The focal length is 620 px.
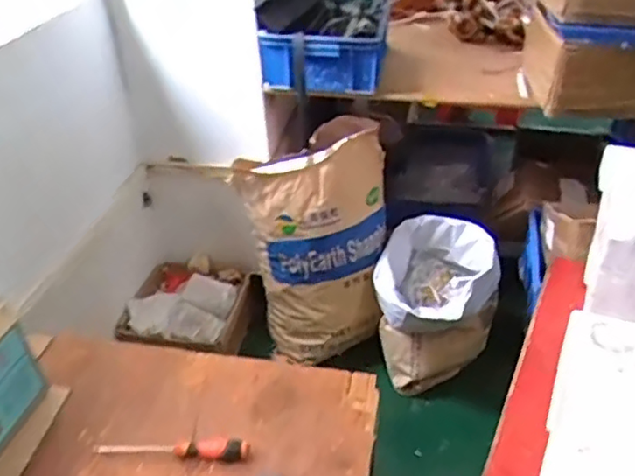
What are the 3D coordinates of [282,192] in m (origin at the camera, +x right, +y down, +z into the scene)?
(-0.087, -0.113, 1.531)

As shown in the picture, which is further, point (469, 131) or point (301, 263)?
point (469, 131)

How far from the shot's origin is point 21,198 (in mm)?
1310

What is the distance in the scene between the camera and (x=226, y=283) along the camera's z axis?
1777 millimetres

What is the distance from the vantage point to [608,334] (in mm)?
793

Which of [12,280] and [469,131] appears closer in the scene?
[12,280]

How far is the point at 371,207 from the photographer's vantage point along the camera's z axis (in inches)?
64.72

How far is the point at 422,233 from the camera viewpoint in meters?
1.764

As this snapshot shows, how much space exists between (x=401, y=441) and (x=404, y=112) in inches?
45.29

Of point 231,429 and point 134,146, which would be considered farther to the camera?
point 134,146

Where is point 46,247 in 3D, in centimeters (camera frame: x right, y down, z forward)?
(-59.2, 2.0, 136.5)

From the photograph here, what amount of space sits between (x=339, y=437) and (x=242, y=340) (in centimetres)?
104.1

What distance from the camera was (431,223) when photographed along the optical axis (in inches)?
67.86

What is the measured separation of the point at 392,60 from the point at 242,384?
5.028ft

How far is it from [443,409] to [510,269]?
50.1 centimetres

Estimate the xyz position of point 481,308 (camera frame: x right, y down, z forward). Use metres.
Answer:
(0.454, 0.195, 1.729)

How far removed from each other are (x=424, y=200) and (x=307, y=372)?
129.4 cm

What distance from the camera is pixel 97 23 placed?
59.39 inches

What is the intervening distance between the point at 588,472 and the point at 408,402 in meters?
1.056

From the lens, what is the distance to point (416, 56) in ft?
6.582

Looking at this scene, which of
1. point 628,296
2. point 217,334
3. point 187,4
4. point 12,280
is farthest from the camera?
point 217,334

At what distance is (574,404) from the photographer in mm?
709

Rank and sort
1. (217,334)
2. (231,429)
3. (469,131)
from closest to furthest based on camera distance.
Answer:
(231,429) → (217,334) → (469,131)
